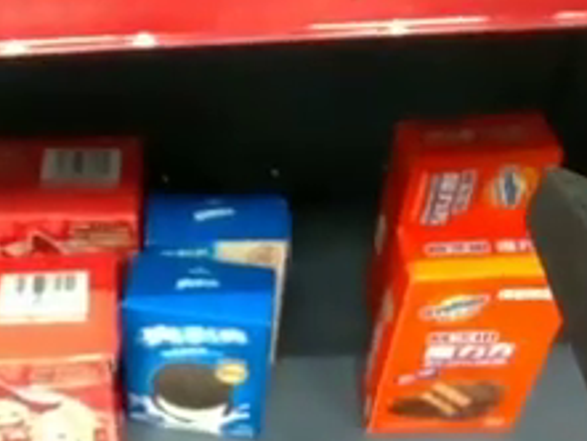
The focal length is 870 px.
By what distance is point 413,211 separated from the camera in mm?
602

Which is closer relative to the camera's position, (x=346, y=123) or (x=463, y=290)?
(x=463, y=290)

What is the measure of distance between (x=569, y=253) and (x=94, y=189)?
0.487 meters

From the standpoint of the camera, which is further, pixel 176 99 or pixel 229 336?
pixel 176 99

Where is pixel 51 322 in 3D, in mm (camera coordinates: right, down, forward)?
(-140, 59, 488)

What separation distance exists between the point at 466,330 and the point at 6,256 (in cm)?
28.2

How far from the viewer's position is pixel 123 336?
0.541m

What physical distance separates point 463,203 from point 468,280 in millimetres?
104

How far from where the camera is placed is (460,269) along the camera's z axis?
51.3 cm

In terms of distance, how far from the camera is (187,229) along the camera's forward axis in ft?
1.899

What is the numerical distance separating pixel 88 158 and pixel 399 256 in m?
0.226

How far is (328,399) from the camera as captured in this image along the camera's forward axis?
0.651 m

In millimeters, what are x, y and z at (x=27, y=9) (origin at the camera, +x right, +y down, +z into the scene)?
(-93, -74, 294)

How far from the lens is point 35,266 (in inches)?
20.28

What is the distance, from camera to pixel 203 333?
0.534 meters

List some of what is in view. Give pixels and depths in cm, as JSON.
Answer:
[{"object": "orange carton", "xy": [463, 293], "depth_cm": 52.1}]

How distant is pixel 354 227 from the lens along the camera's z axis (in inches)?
29.92
